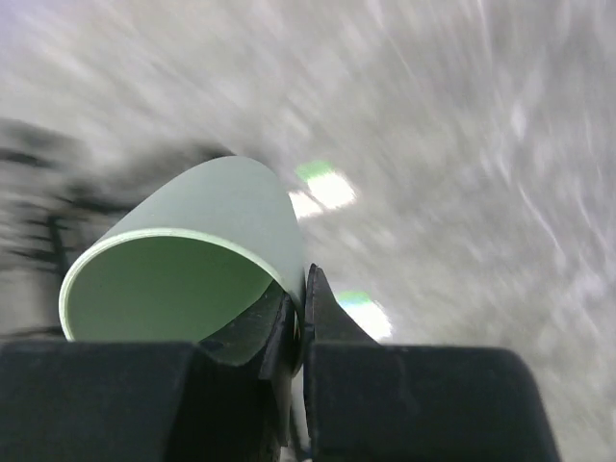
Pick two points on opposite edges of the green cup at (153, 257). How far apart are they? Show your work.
True size ≈ 7.9 cm
Endpoints: (68, 271), (299, 235)
Size in the image = √((299 - 68)² + (271 - 235)²) = 234 px
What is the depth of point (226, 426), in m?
0.050
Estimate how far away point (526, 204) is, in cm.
36.7
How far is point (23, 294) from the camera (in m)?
0.606
